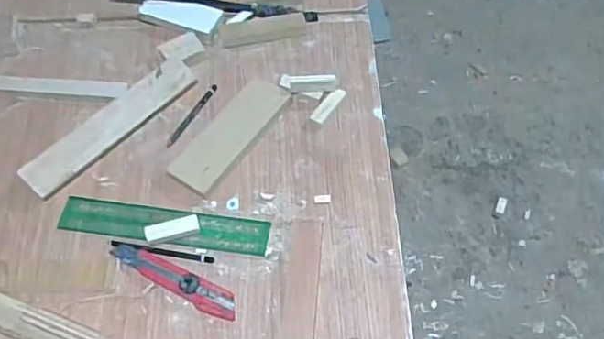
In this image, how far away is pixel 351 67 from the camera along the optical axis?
0.826 metres

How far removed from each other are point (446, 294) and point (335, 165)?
0.813 m

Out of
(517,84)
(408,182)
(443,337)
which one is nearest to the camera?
(443,337)

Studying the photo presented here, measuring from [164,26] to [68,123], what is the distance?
208 millimetres

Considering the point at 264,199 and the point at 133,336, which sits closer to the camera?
the point at 133,336

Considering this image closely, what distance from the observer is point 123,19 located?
0.872 metres

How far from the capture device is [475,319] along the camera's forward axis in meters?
1.380

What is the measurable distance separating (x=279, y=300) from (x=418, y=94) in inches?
49.14

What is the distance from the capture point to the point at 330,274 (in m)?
0.651

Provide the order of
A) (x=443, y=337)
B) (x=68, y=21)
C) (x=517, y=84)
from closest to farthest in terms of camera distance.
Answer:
(x=68, y=21) → (x=443, y=337) → (x=517, y=84)

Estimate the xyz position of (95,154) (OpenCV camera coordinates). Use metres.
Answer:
(-0.260, -0.018, 0.724)

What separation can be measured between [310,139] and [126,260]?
27.8 cm

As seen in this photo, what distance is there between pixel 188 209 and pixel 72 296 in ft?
0.534

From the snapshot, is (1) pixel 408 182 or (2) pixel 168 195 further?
(1) pixel 408 182

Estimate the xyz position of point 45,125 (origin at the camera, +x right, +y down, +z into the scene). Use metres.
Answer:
(-0.341, -0.058, 0.767)

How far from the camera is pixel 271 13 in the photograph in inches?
34.36

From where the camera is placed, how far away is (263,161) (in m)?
0.734

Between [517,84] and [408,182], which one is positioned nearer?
[408,182]

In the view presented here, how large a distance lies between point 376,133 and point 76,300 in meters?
0.423

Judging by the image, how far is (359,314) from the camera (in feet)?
2.057

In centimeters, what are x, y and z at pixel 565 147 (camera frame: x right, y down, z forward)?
(78.7, -6.6, 166.7)

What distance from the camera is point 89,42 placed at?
2.783ft

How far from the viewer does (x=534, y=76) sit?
182.2 centimetres
